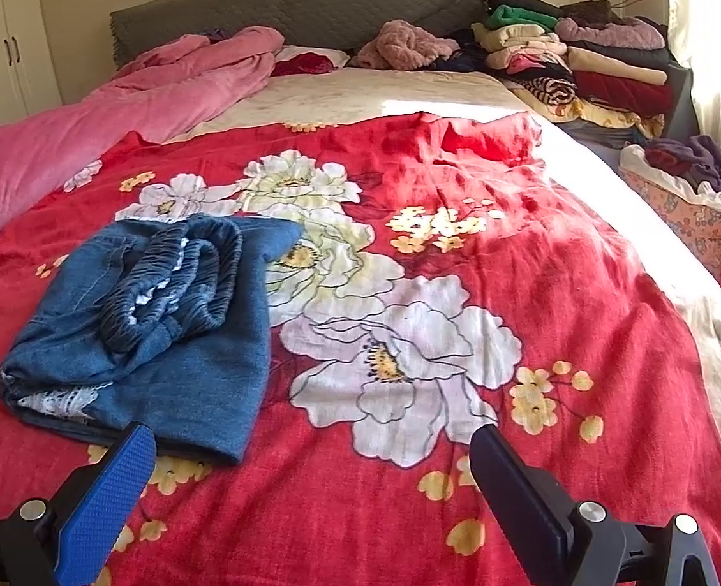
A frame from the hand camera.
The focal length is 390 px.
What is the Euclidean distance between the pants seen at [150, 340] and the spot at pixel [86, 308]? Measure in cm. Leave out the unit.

5.0

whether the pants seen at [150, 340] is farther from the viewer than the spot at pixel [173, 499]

yes

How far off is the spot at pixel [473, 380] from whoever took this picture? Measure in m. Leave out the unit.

0.218

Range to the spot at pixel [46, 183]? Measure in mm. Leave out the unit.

517

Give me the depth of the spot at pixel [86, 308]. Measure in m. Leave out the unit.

0.198

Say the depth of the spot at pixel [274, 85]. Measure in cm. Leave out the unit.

129.4

